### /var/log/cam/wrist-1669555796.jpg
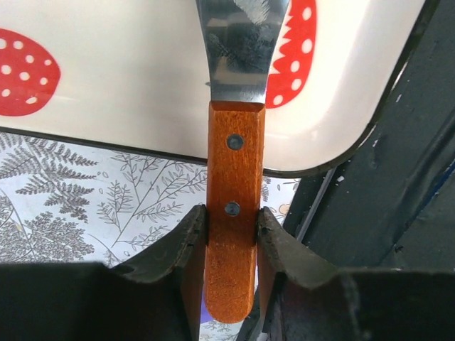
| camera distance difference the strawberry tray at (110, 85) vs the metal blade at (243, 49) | 49 mm. |
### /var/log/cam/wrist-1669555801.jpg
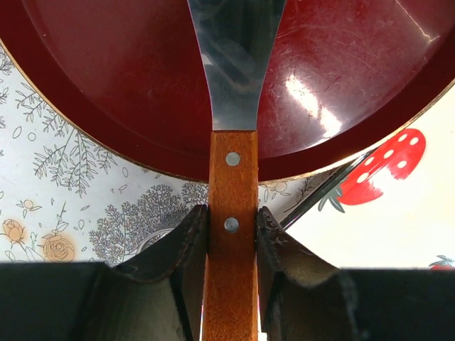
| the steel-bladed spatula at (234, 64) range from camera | 130 mm. |
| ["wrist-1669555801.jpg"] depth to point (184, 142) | 208 mm. |
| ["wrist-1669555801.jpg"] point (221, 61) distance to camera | 130 mm. |
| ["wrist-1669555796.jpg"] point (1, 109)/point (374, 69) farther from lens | Point (1, 109). |
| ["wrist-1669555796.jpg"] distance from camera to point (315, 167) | 165 mm. |
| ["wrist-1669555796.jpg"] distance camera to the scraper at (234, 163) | 123 mm. |
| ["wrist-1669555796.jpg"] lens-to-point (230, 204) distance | 130 mm. |
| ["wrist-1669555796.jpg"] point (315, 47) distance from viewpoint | 143 mm. |
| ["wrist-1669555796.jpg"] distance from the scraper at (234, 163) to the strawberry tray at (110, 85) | 88 mm. |
